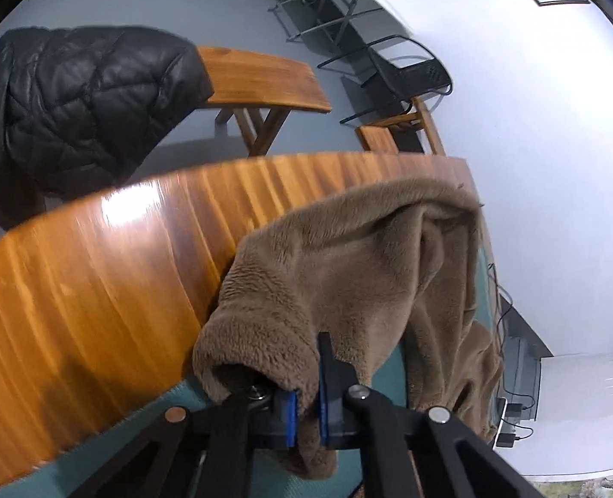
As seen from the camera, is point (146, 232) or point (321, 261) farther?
point (321, 261)

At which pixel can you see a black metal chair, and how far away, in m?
[409,73], 1.515 m

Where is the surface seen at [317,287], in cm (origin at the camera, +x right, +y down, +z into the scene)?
(0.6, 2.2, 14.9)

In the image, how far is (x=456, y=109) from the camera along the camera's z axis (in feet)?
4.914

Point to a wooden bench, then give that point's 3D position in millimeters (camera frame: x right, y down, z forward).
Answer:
[264,82], at (-110, -444, 590)

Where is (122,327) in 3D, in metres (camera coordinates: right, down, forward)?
(-0.081, 0.032, 0.091)

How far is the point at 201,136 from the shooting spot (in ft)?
3.042

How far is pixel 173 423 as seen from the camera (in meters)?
0.056

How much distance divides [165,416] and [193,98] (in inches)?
20.10

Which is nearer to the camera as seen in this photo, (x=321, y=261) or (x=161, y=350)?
(x=161, y=350)

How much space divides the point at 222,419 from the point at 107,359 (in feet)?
0.218

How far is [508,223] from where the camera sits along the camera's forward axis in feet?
5.011

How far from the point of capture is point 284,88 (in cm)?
63.3

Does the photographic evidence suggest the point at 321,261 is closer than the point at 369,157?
Yes

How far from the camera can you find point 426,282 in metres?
0.188

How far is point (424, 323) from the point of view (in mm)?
205

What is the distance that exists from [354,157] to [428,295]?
0.142 meters

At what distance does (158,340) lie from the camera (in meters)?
0.101

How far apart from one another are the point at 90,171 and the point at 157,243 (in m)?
0.387
